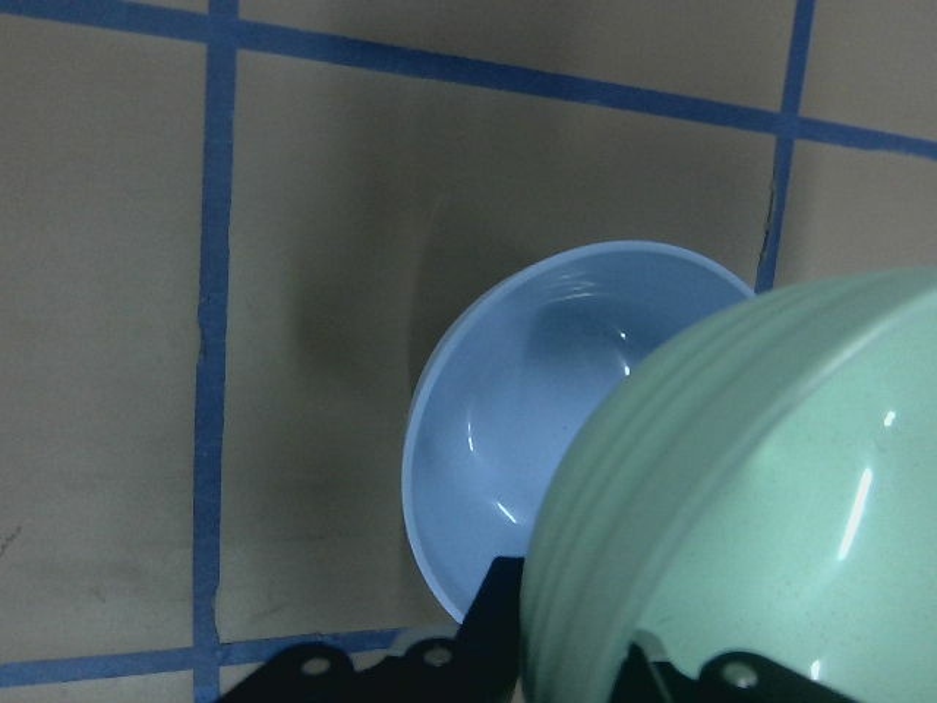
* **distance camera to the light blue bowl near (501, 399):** 28.0 centimeters
